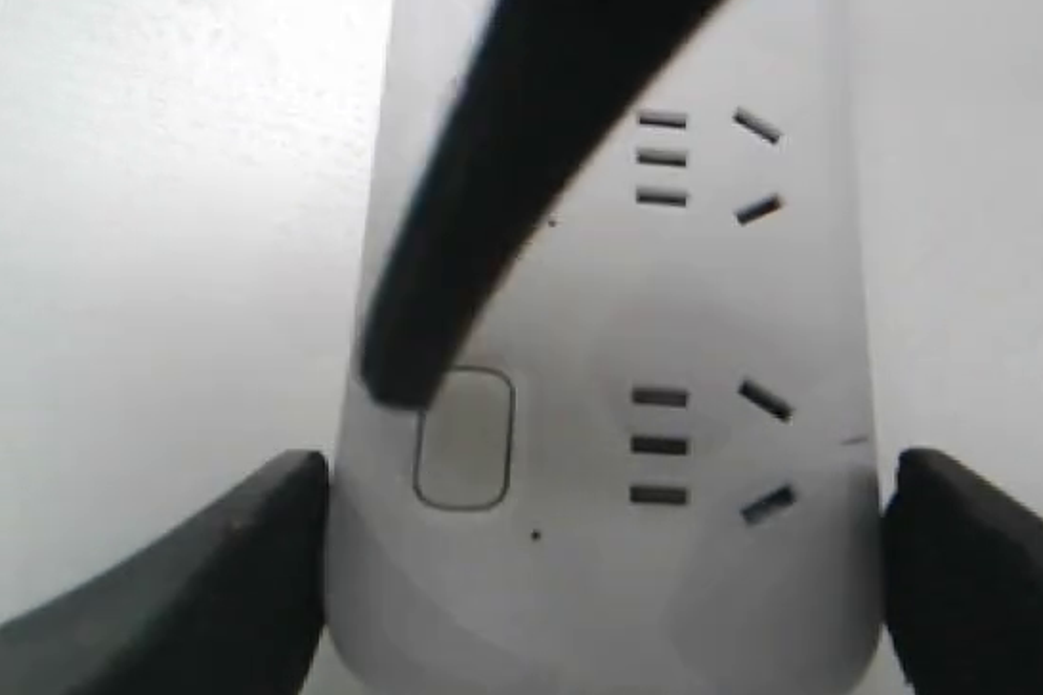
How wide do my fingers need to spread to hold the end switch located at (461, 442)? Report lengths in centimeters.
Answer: 1.1 centimeters
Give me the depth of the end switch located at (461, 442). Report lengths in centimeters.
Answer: 11.4 centimeters
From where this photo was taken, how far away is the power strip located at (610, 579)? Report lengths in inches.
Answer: 4.4 inches
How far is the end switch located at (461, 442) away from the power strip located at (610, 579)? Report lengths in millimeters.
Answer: 24 millimeters
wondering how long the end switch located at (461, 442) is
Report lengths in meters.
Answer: 0.017 meters
